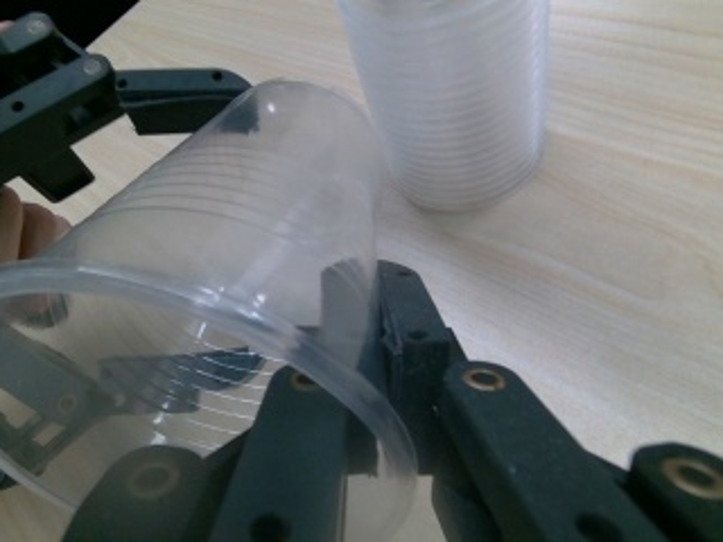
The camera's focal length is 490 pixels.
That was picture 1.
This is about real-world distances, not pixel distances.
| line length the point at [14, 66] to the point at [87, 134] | 2.9 cm |
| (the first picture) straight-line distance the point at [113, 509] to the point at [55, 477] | 6.2 cm |
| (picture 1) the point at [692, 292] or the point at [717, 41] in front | the point at [692, 292] |
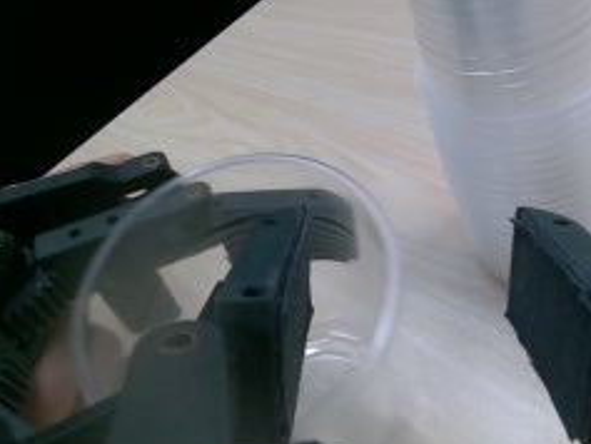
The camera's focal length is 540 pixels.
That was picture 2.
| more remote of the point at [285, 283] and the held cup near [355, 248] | the held cup near [355, 248] |
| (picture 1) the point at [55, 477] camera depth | 9.2 cm |
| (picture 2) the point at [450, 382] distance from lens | 20.8 cm |
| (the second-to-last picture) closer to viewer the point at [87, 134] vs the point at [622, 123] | the point at [87, 134] |
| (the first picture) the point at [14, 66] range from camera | 14.1 cm |
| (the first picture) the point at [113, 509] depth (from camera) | 4.6 cm |
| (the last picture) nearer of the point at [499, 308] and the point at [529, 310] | the point at [529, 310] |
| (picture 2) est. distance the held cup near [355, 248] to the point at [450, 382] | 8.9 cm |
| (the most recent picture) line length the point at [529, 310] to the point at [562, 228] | 1.6 cm |
